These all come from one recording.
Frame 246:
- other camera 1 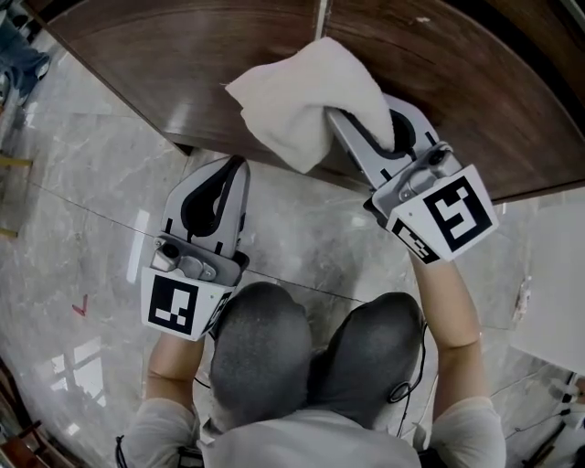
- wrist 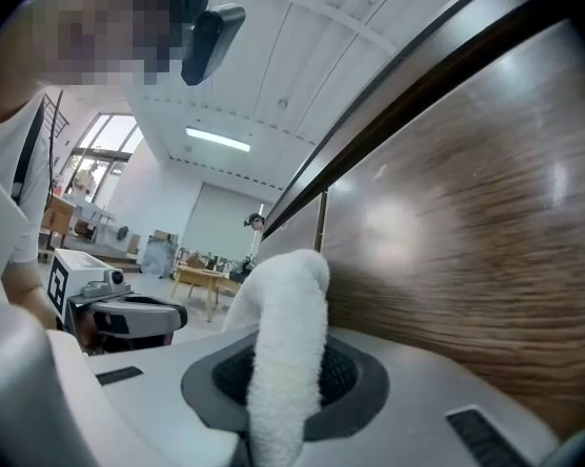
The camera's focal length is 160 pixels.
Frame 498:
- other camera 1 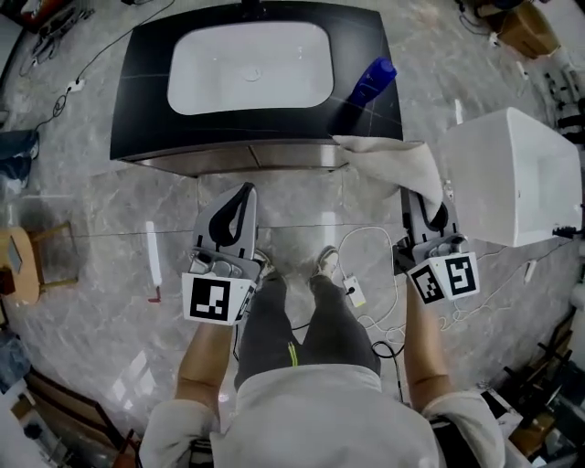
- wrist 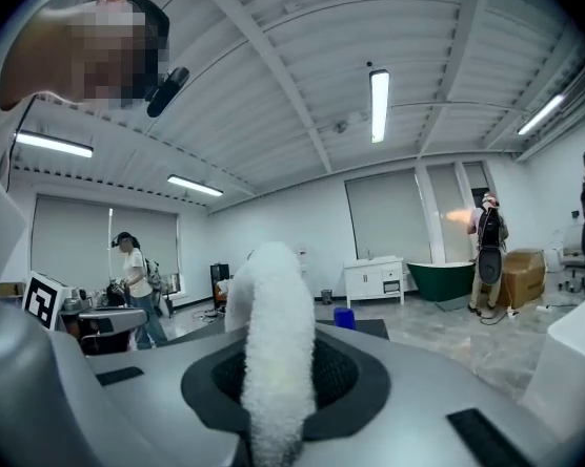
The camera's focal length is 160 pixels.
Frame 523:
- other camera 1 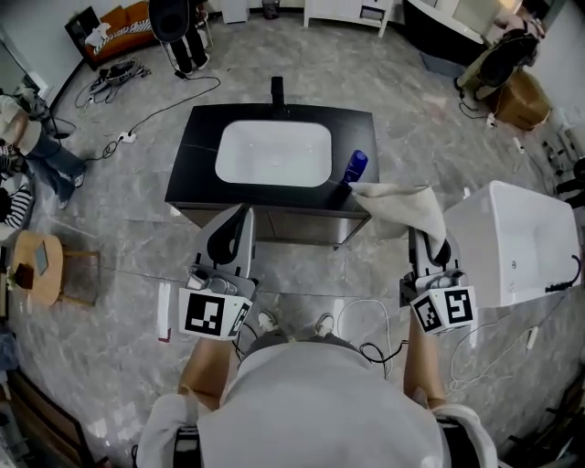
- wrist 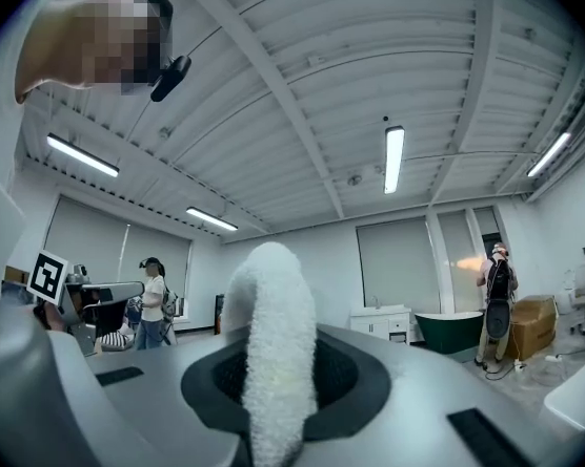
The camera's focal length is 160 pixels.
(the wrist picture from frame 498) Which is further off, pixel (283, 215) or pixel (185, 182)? Pixel (283, 215) is deeper.
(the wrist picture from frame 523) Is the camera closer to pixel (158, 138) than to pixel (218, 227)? Yes
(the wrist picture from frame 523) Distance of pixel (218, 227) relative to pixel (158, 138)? That's roughly 3.08 meters.
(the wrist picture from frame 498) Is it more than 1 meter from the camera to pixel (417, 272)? Yes
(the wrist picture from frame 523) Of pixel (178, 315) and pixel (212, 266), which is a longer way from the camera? Farther: pixel (212, 266)
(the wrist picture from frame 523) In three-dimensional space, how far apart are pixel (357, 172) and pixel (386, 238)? I'd say 1.99 meters.
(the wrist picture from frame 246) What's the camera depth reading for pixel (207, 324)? Depth: 1.23 meters.
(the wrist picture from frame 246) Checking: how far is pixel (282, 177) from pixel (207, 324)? Approximately 3.69 meters.
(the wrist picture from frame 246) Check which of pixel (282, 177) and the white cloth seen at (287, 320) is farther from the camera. I'd go with pixel (282, 177).
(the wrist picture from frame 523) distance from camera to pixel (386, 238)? Roughly 3.40 meters.
